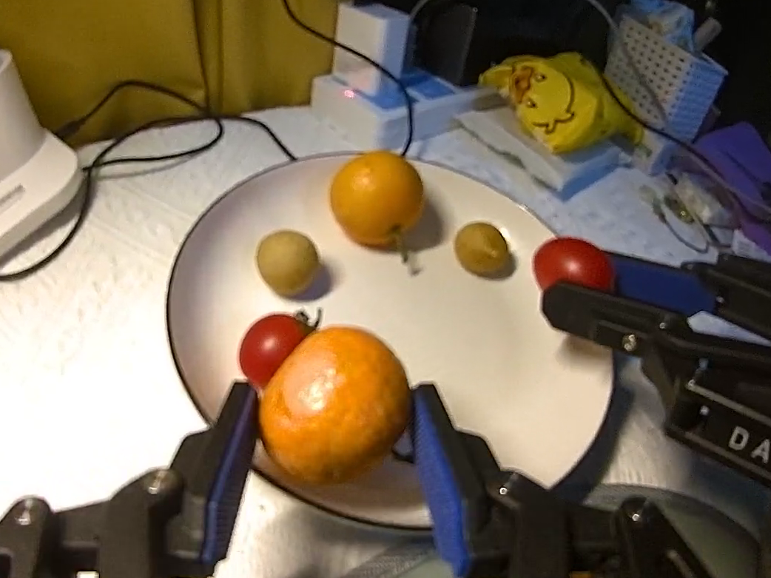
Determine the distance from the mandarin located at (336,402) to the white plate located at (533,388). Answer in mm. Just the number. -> 105
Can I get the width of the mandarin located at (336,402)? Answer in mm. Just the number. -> 41
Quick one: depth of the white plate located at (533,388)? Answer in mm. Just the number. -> 169
